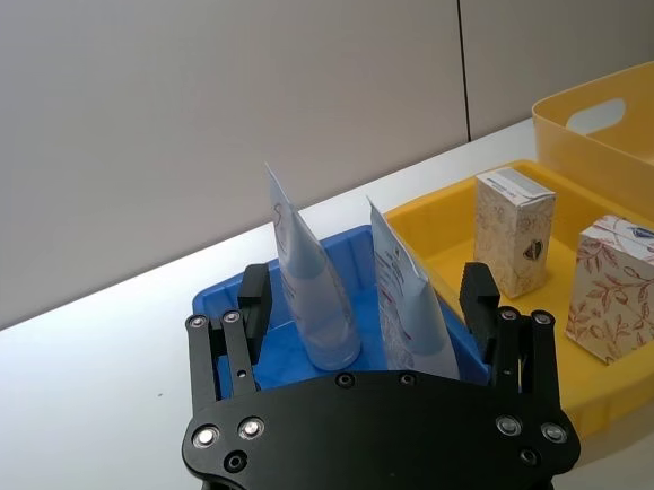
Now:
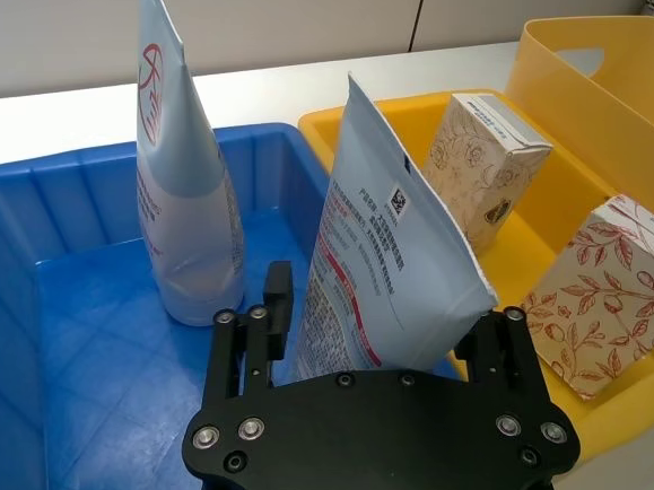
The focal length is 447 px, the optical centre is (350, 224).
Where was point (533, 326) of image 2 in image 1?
[582, 332]
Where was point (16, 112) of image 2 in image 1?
[205, 258]
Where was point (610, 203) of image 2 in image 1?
[595, 224]
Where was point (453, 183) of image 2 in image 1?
[495, 237]
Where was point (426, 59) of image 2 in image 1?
[484, 143]
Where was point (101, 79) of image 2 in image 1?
[249, 225]
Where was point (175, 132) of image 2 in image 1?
[295, 245]
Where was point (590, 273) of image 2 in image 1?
[598, 278]
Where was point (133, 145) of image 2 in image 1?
[276, 260]
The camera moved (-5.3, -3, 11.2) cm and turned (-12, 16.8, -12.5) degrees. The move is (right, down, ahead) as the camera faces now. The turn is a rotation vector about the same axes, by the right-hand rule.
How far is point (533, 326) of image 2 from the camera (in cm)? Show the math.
In image 1: (582, 332)
Lens distortion: small
Corrected for the turn = (582, 332) rotated by (12, -16.8, 12.5) degrees = (415, 259)
Disparity in x = 415 - 533 = -118 px
Pixels from centre = 415 - 350 = 65 px
Depth = (focal length * move right - pixels from centre * move ahead) / disparity = (447 * (-5.3) - 65 * 11.2) / (-118) = (-2369.1 - 728) / (-118) = -3097.1 / (-118) = 26.2 cm
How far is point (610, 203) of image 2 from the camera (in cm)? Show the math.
In image 1: (595, 224)
Lens distortion: small
Corrected for the turn = (595, 224) rotated by (12, -16.8, 12.5) degrees = (451, 169)
Disparity in x = 451 - 610 = -159 px
Pixels from centre = 451 - 350 = 101 px
Depth = (focal length * move right - pixels from centre * move ahead) / disparity = (447 * (-5.3) - 101 * 11.2) / (-159) = (-2369.1 - 1131.2) / (-159) = -3500.3 / (-159) = 22.0 cm
